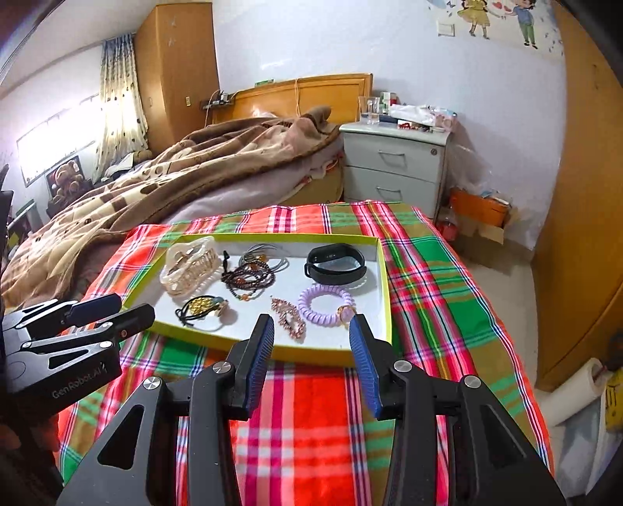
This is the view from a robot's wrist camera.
What's the camera depth reading for the spot at pixel (315, 427)? [metres] A rough figure will do. Just the number.
0.15
What is the distance between the camera and the spot at pixel (157, 136)? [metres] A rough figure will do. Just the number.
1.71
Between the spot at pixel (233, 407) and the spot at pixel (335, 116), which is further from where the shot was taken?
spot at pixel (335, 116)
I need to know if the spot at pixel (476, 291) is closer than 0.4 m to the camera. (Y/N)
Y
Where along the depth axis is the spot at pixel (377, 190), counting from the camera? [metres] A rough figure will do. Just the number.
0.87
What is the Euclidean distance between the spot at pixel (377, 190) and the spot at pixel (239, 282)? [metres] A rough figure will do. Just the number.
0.76
